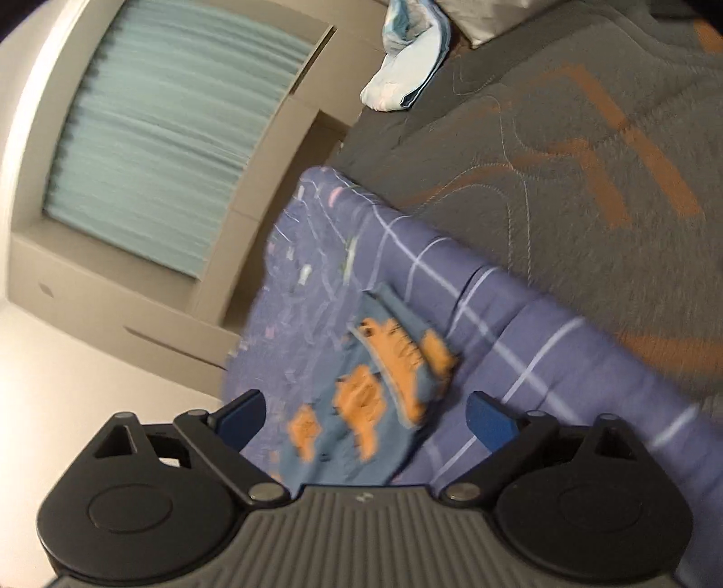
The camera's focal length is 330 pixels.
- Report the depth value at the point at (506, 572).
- It's 0.04 m away.
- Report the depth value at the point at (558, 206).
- It's 0.19 m away.
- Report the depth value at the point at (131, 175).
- It's 1.75 m away.
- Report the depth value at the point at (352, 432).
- It's 0.26 m away.
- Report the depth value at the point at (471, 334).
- It's 0.18 m away.
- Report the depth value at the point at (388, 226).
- It's 0.30 m away.
